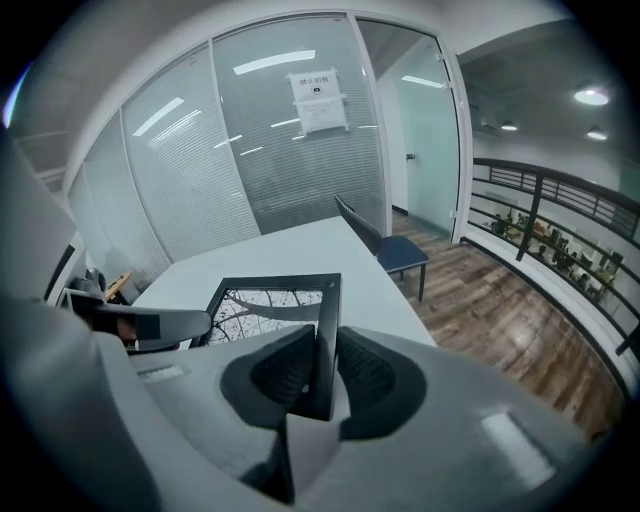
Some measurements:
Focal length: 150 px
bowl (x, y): Not found.
